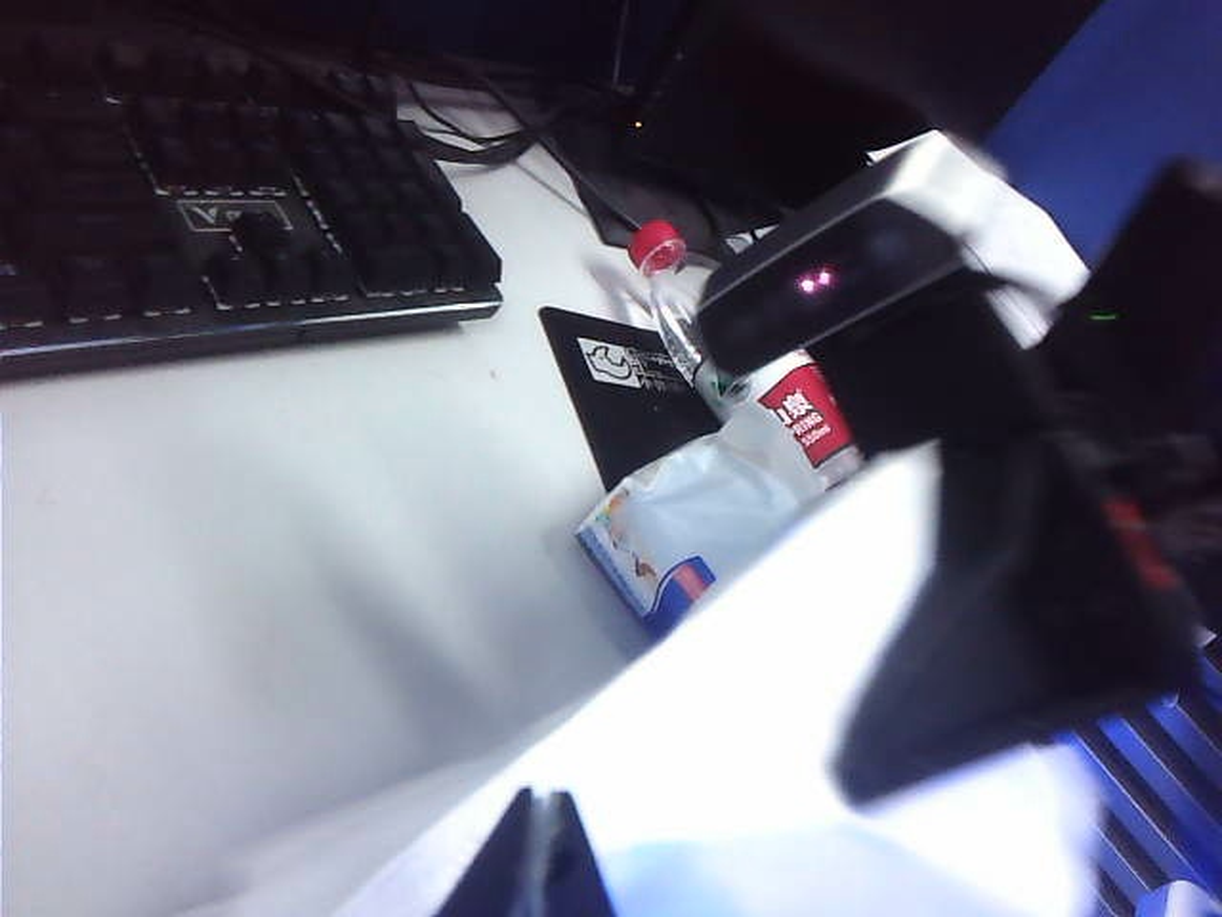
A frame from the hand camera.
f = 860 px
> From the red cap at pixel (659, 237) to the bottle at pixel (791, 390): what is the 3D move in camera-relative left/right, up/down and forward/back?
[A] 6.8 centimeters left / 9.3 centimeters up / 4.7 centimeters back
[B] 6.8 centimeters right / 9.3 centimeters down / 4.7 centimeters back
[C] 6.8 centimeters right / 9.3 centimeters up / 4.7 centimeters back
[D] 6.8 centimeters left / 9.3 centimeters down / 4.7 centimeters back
B
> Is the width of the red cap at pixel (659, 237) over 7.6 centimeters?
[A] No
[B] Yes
A
